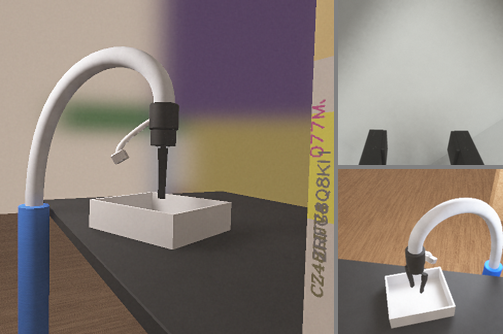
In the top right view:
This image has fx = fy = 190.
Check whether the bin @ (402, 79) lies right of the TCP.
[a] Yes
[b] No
b

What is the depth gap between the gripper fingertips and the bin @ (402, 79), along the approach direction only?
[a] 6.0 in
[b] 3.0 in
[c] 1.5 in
b

